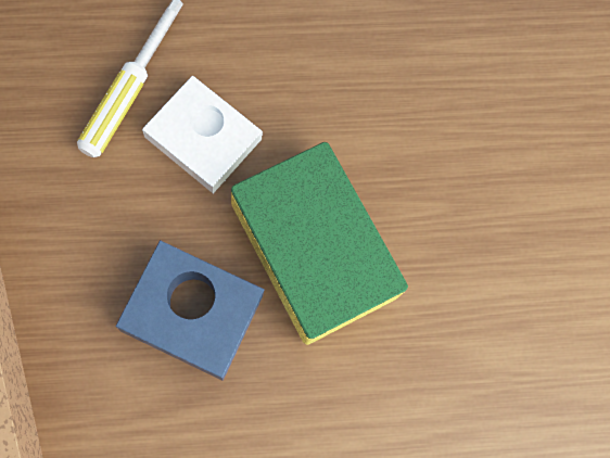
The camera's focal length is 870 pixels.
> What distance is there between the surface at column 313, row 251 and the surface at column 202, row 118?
127 mm
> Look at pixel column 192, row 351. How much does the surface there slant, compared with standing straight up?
90 degrees
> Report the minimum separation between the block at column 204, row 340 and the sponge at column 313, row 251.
10 mm
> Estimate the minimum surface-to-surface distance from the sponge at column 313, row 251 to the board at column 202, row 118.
14 mm
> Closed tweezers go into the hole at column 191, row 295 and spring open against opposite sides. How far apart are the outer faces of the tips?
31 mm
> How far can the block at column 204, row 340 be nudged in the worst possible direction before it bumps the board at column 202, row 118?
50 mm
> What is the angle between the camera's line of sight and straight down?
14 degrees
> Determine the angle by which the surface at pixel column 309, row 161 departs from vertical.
90 degrees
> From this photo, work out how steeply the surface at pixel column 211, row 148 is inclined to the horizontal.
0 degrees
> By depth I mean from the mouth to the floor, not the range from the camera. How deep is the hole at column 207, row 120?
9 mm
